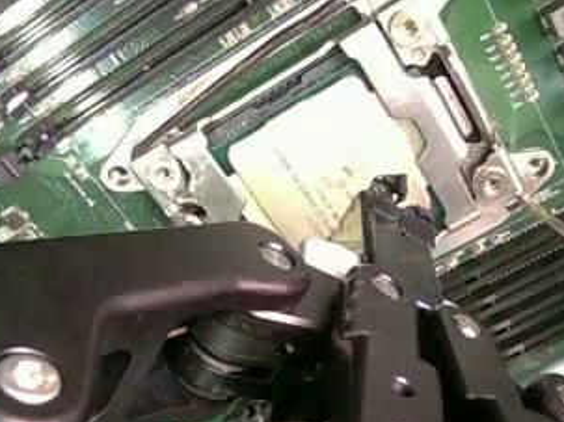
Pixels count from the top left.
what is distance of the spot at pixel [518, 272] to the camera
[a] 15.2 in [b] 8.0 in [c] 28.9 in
[b]
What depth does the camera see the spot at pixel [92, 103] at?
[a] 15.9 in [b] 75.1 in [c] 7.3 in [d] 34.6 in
[c]
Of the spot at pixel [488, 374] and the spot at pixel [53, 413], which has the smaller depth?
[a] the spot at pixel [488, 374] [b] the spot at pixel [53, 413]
[b]
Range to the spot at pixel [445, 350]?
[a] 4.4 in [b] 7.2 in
[a]
